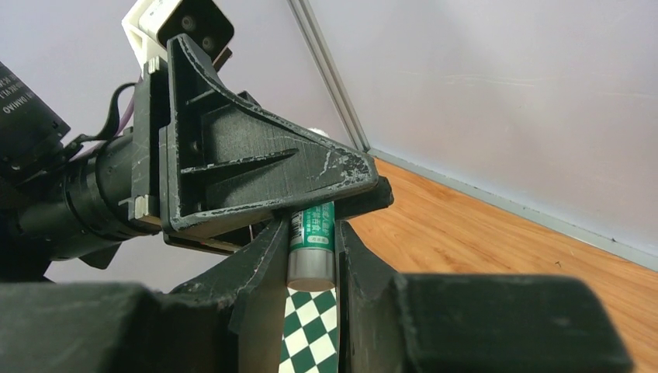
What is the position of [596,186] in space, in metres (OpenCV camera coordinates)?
(0.376, 0.003, 0.457)

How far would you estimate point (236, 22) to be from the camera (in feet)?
2.111

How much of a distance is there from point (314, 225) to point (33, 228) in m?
0.164

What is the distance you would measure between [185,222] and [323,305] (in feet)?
1.697

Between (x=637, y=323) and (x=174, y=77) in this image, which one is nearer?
(x=174, y=77)

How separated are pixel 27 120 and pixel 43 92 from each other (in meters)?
0.481

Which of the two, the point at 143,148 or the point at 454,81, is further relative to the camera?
the point at 454,81

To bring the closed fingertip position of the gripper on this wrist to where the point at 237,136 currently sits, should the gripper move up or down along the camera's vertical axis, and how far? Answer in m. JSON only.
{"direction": "up", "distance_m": 0.040}

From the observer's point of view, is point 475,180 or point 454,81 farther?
point 475,180

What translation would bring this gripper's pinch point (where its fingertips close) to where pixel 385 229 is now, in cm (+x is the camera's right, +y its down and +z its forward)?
(12.6, 7.2, 52.0)

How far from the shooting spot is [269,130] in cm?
14.5

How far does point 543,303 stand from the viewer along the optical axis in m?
0.032

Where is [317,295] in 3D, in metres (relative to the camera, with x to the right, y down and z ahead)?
(-0.015, 0.207, 0.621)

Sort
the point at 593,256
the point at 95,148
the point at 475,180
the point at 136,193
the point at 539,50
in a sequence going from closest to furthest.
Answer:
the point at 136,193 → the point at 95,148 → the point at 539,50 → the point at 593,256 → the point at 475,180

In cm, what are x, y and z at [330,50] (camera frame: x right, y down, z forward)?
(1.2, -29.9, 74.0)

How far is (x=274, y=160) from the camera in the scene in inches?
5.46

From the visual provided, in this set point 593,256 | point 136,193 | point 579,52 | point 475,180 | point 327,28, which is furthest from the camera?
point 327,28

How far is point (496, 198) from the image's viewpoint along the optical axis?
0.620 m

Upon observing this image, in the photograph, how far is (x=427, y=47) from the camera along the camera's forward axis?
0.524m

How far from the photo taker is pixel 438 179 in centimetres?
71.4

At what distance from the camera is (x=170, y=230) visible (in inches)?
5.13

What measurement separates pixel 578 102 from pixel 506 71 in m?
0.094

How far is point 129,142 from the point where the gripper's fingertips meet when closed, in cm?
10.4

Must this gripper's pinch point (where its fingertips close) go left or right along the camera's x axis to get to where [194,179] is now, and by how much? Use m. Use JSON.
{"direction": "left", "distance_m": 0.050}

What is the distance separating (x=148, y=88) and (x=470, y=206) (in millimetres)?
593

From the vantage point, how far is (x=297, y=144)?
0.139 metres

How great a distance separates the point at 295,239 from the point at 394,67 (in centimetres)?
55.7
